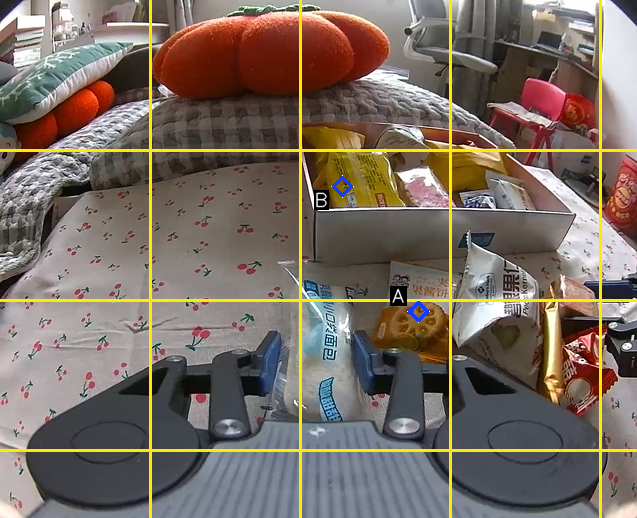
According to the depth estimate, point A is 169 mm from the camera.
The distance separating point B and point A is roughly 112 mm.
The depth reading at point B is 222 mm.
